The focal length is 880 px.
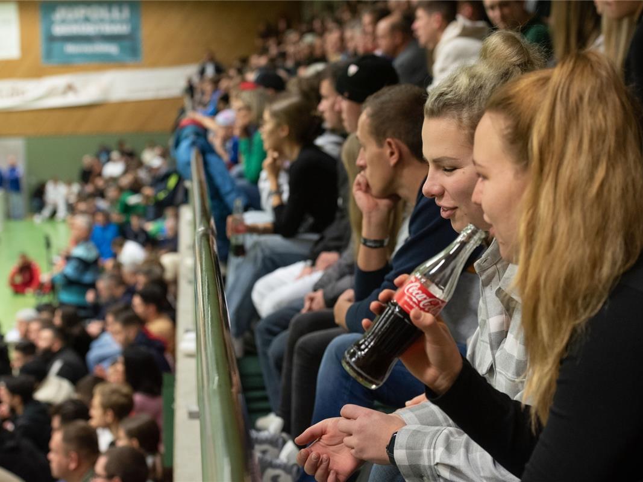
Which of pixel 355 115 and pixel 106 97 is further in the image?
pixel 106 97

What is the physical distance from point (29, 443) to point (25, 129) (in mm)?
14338

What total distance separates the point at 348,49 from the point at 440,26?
9.61ft

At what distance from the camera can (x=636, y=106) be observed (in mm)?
1077

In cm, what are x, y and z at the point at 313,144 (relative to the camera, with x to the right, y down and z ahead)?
(-4, -41, 375)

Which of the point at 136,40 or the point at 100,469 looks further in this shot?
the point at 136,40

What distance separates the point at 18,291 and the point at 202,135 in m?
8.26

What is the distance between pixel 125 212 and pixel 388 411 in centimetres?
1079

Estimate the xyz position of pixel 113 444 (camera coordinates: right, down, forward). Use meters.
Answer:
(-0.88, 0.86, 3.72)

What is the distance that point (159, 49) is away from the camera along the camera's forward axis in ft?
56.5

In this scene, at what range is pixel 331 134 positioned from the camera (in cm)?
406

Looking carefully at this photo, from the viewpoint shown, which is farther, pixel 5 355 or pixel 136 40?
pixel 136 40

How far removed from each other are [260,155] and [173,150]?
1.07 meters

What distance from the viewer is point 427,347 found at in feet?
3.81

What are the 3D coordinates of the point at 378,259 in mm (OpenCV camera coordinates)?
(145, 47, 2258)

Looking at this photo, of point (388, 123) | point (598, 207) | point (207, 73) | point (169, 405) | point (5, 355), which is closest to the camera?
point (598, 207)

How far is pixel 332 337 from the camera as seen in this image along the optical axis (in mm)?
2330

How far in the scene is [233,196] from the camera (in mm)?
4762

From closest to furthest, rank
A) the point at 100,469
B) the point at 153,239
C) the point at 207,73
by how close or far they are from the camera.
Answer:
the point at 100,469
the point at 153,239
the point at 207,73

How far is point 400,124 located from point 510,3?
1485 mm

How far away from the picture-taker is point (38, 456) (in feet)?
14.9

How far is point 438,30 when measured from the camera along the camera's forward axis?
4.19m

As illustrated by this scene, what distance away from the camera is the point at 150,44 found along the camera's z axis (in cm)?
1719
